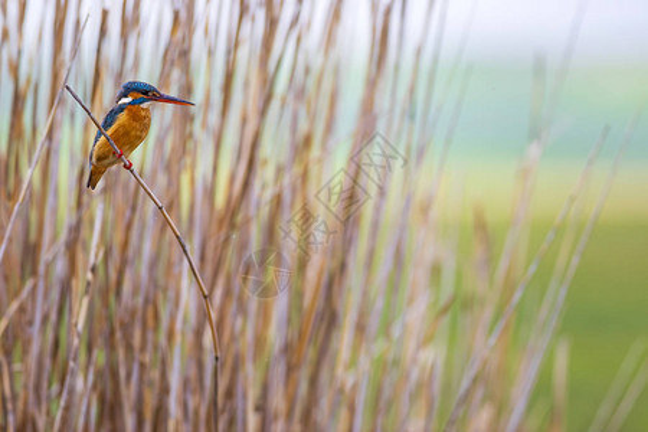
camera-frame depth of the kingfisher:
4.8 feet
